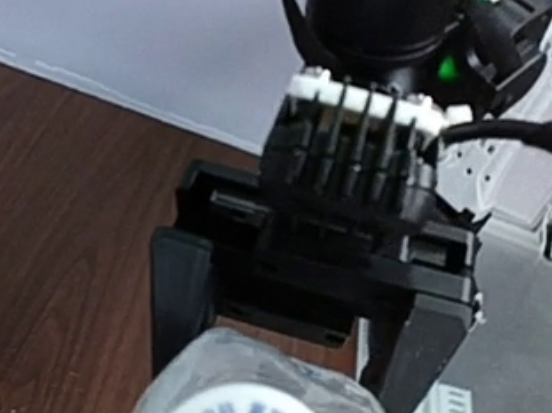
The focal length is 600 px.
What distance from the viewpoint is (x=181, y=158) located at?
0.707 m

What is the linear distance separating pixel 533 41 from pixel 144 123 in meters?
0.546

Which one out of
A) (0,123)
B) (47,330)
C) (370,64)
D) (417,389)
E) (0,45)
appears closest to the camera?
(417,389)

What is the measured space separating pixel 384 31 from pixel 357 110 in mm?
87

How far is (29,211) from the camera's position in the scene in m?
0.566

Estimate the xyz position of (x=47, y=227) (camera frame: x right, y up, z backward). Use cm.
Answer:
(-22.4, -2.3, -55.9)

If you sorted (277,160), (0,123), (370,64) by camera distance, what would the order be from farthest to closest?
(0,123), (370,64), (277,160)

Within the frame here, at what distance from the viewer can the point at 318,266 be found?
180 millimetres

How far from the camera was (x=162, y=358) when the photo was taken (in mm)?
174

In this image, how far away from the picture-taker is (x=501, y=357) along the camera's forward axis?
0.635m

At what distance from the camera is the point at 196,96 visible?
78.3 centimetres

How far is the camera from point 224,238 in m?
0.194

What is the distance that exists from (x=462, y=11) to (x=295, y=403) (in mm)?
193

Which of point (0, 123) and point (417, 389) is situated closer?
point (417, 389)

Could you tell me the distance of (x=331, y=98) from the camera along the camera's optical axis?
122 millimetres

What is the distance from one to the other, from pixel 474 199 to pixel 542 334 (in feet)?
0.894

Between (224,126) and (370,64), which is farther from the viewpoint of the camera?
(224,126)

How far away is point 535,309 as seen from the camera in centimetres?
71.3

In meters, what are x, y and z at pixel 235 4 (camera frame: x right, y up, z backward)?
(-0.049, 0.245, -0.695)

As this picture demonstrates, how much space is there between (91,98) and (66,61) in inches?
3.80

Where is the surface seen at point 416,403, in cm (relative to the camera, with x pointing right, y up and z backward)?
(4.2, -5.9, -17.0)

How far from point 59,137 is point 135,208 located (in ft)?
0.440
